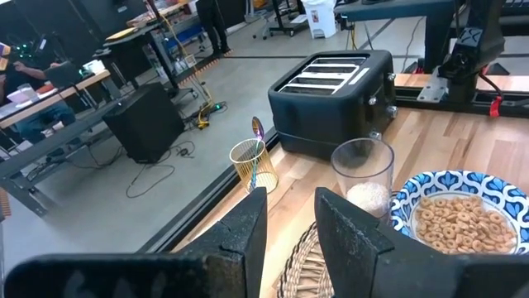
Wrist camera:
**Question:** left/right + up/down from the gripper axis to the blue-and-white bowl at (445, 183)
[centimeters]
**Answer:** 28.2 centimeters to the right; 14.3 centimeters down.

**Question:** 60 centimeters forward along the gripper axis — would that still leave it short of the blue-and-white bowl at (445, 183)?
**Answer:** No.

